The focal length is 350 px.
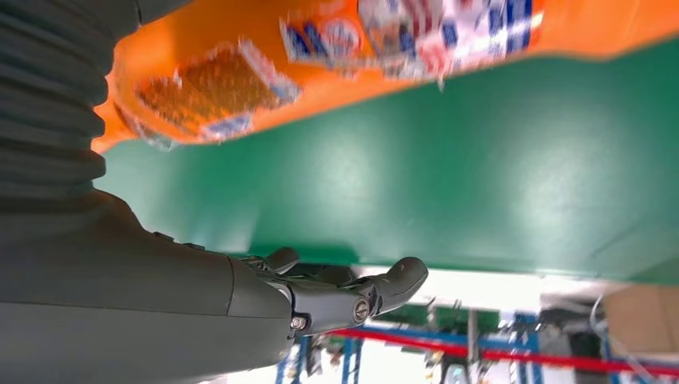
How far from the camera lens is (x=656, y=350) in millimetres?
530

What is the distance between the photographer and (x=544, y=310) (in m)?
0.84

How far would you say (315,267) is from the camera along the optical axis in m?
0.70

